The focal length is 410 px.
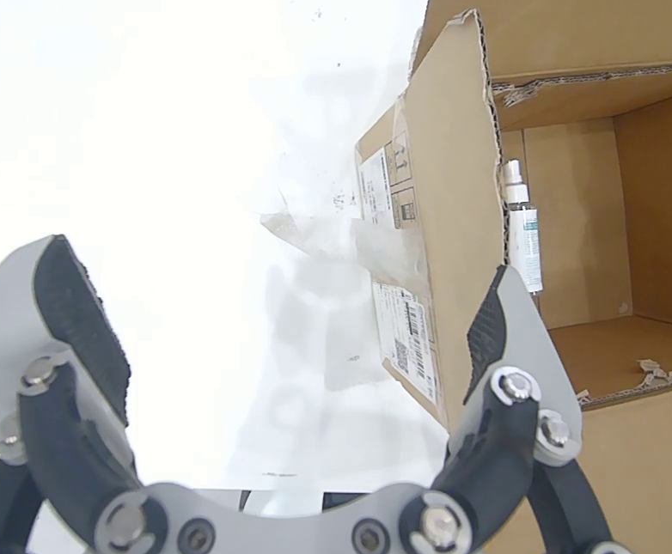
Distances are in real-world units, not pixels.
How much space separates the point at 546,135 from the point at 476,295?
34.4 centimetres

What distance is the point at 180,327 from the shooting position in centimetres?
41.0

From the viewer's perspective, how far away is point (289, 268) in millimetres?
424

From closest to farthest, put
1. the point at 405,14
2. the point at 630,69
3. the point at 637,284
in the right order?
the point at 630,69, the point at 405,14, the point at 637,284

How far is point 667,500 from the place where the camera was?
288 millimetres

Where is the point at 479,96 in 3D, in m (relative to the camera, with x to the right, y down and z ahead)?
(0.059, -0.074, 0.169)

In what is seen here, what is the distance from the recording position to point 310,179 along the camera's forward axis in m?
0.419

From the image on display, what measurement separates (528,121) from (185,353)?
0.416 m

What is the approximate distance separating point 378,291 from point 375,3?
0.990 feet

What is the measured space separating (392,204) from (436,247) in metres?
0.089

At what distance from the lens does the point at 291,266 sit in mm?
424

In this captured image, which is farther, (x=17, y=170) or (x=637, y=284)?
(x=637, y=284)

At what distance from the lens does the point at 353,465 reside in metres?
0.459

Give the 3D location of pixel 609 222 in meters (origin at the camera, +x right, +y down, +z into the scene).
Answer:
(0.303, -0.061, 0.476)

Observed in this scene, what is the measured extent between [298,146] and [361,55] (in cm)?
11.7

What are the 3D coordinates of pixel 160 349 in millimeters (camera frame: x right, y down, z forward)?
(-180, 75, 408)

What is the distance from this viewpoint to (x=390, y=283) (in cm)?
36.0

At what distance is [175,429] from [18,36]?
0.432 m

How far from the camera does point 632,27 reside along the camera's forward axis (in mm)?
254

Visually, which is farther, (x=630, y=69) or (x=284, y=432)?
(x=284, y=432)

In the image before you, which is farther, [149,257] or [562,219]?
[562,219]

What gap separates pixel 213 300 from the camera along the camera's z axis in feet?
1.355

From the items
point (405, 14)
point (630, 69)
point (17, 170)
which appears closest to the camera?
point (630, 69)
